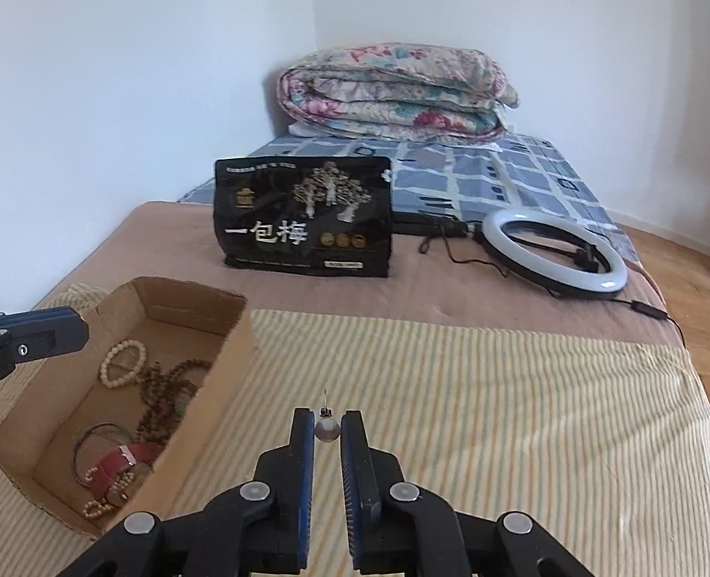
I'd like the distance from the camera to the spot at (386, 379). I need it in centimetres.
Looks like 34.2 centimetres.
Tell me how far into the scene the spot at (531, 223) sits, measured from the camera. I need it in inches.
Depth: 23.8 inches.
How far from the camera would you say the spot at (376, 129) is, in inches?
Estimated at 43.6 inches.
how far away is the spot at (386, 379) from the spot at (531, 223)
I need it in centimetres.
43.9 centimetres
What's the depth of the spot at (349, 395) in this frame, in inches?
It's roughly 12.8 inches from the lens.
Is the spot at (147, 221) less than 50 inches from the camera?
yes
